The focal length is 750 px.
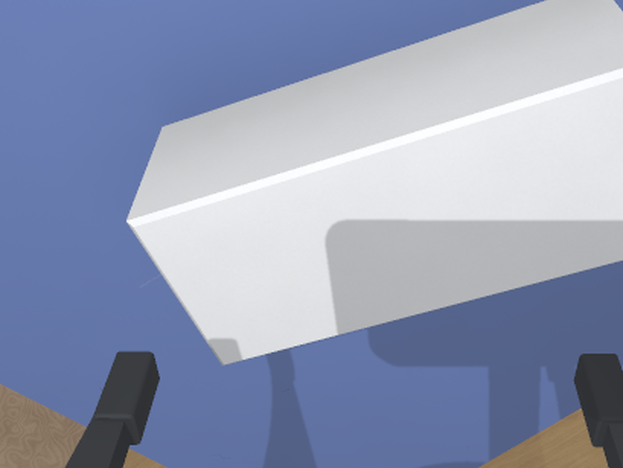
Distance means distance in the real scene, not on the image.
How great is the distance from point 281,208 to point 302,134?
0.069 ft

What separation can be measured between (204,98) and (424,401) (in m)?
0.157

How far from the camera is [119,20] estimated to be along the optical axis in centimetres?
21.3

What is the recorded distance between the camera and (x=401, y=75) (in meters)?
0.199

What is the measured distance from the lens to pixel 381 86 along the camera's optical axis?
0.652 ft

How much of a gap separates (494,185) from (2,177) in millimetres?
157

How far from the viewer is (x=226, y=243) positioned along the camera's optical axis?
0.194 m

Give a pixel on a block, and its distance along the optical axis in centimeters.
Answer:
(415, 179), 18.0 centimeters

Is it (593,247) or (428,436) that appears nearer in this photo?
(593,247)

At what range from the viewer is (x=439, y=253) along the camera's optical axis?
0.194 meters

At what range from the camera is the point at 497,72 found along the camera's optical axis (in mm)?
182

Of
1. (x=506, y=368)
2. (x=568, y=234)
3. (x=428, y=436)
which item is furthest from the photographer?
(x=428, y=436)

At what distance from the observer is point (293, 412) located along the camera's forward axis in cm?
31.2

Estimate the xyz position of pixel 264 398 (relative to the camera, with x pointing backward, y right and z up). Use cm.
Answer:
(-30.7, -1.9, -6.7)

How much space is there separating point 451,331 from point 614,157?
12.2 centimetres

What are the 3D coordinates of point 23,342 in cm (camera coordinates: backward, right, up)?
(-29.1, -10.8, -4.1)

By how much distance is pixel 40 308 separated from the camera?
0.919 feet

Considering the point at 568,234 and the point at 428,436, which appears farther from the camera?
the point at 428,436
